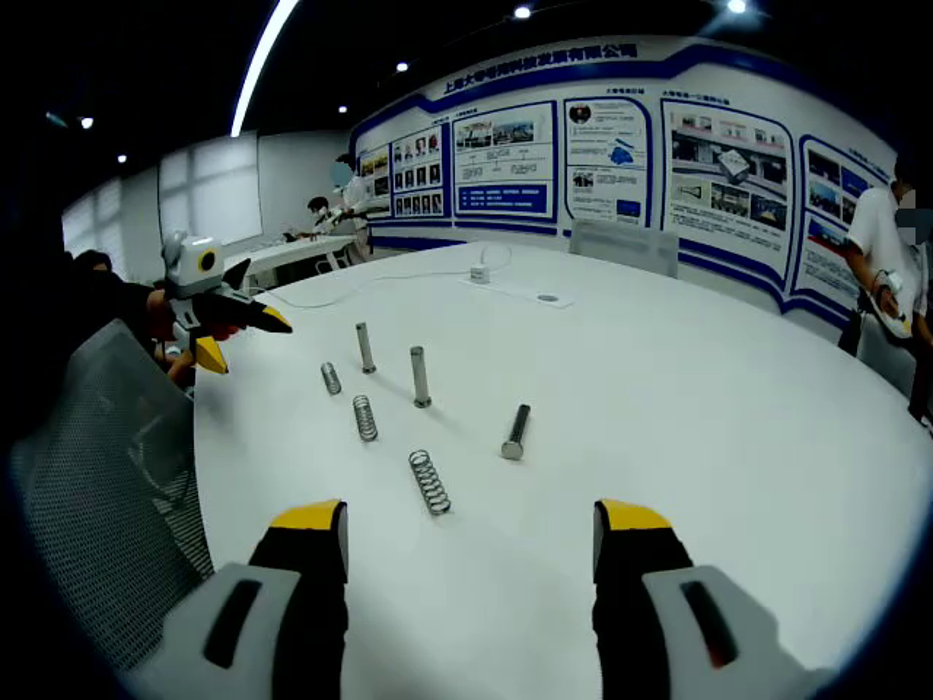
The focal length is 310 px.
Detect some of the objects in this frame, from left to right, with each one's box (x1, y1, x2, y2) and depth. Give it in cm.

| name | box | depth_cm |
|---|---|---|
| white table | [225, 236, 353, 276] | 171.7 |
| metal spring | [321, 362, 341, 395] | 31.5 |
| metal spring | [353, 395, 378, 442] | 24.8 |
| metal pin | [356, 322, 376, 373] | 33.7 |
| metal spring | [408, 449, 452, 516] | 18.6 |
| metal pin | [410, 346, 432, 408] | 28.0 |
| white power adapter | [469, 264, 490, 284] | 63.8 |
| metal pin | [501, 404, 531, 459] | 21.7 |
| gray mesh chair | [570, 220, 678, 277] | 94.4 |

